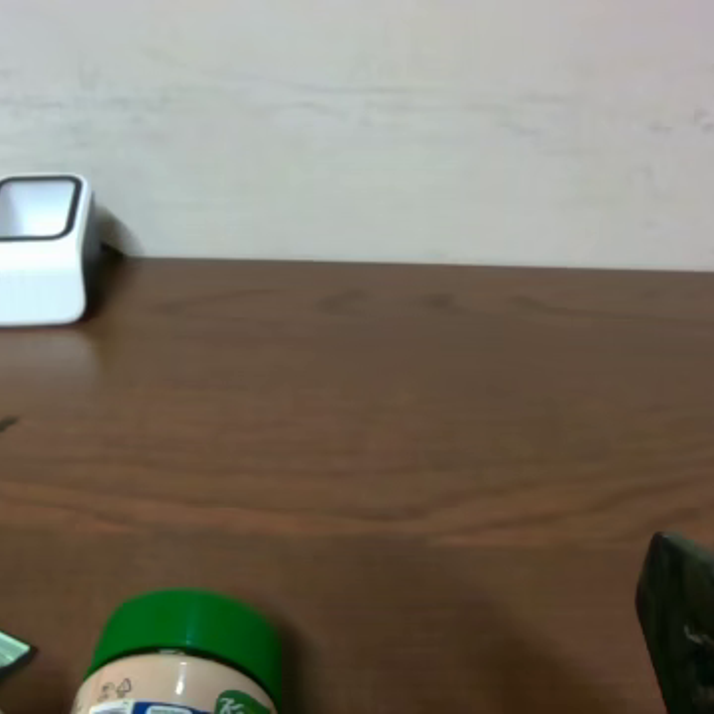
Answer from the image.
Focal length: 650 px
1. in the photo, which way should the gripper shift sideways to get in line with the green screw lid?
Left
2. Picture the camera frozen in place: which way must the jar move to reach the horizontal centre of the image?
Right
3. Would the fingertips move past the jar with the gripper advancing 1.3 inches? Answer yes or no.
No
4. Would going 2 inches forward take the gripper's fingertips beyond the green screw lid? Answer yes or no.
No
